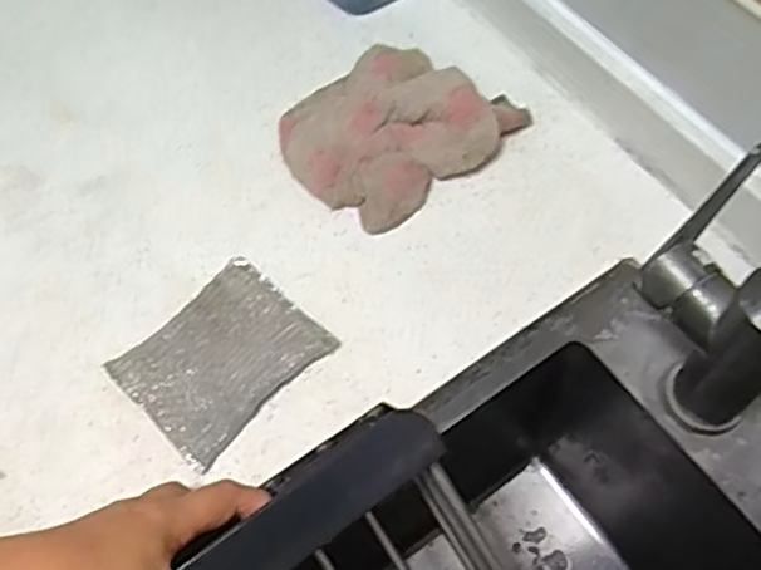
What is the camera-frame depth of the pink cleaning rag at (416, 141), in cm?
53.1
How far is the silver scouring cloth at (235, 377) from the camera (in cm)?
45.8
